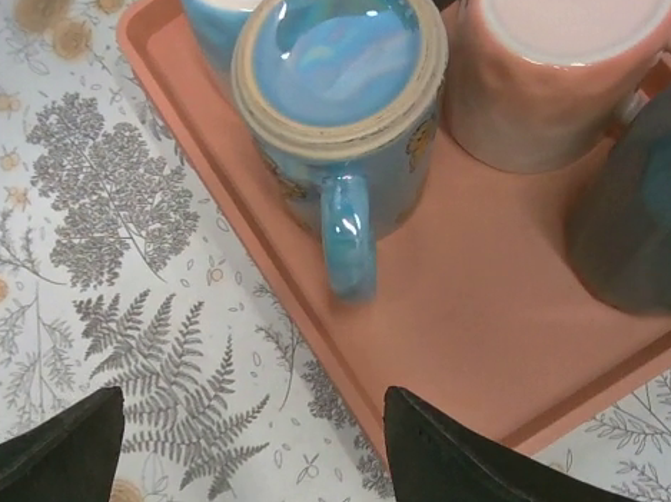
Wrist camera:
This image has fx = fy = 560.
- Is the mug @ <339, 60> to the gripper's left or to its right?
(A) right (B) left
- (A) right
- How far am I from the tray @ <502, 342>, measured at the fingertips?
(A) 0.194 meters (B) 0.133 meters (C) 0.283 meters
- (A) 0.194 meters
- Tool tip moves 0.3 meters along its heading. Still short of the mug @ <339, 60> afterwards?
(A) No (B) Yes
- (A) No
